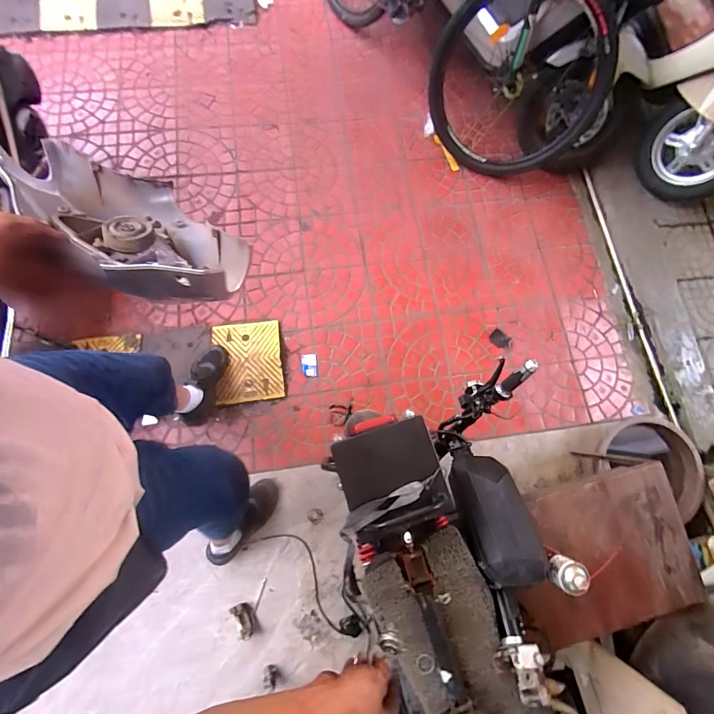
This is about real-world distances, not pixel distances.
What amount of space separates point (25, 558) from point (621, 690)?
1.369 metres

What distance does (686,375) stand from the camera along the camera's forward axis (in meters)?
1.405

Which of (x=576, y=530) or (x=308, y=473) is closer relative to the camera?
(x=576, y=530)

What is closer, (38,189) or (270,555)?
(38,189)

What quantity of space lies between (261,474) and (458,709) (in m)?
0.821

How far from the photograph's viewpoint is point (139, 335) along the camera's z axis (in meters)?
1.358

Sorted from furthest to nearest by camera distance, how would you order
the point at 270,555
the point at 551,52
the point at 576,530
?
the point at 551,52 > the point at 270,555 > the point at 576,530

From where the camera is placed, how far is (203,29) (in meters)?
1.745

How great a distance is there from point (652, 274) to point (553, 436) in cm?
80.7

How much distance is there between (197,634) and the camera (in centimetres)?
116.7

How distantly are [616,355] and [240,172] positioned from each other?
67.77 inches

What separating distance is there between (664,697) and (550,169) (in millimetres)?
1787

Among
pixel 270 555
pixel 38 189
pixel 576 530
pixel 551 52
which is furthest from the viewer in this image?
pixel 551 52

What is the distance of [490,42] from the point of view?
140.7 cm

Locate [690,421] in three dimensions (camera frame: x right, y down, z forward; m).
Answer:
(1.241, 0.239, 1.387)

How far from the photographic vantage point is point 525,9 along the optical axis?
1.292m

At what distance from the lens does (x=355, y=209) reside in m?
1.597

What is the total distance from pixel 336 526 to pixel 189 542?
0.488 meters

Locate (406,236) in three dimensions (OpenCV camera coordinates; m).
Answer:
(0.211, -0.511, 1.577)

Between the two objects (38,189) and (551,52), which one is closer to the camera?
(38,189)

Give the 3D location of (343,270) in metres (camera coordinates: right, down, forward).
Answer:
(-0.054, -0.350, 1.513)

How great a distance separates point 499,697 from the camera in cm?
71.7

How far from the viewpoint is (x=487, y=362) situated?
1426mm
